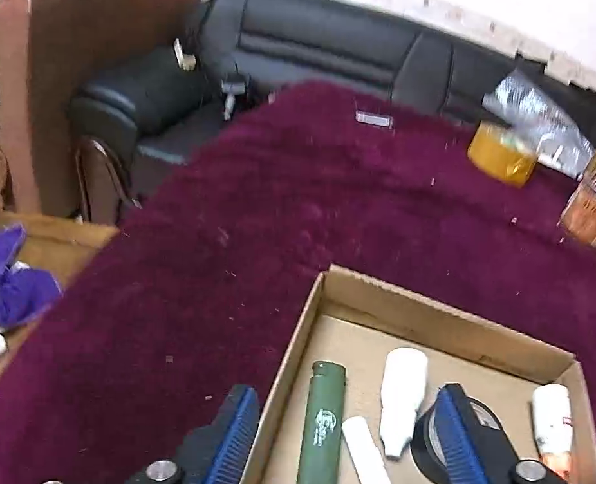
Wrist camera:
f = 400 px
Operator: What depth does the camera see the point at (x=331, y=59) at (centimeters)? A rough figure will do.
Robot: 134 centimeters
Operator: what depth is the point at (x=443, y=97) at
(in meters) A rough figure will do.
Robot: 1.30 meters
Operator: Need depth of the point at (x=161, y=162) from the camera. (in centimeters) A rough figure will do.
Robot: 107 centimeters
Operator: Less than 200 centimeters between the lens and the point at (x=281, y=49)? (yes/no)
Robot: yes
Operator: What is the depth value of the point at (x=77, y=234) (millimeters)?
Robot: 652 millimeters
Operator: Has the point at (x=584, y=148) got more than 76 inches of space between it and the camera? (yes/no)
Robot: no
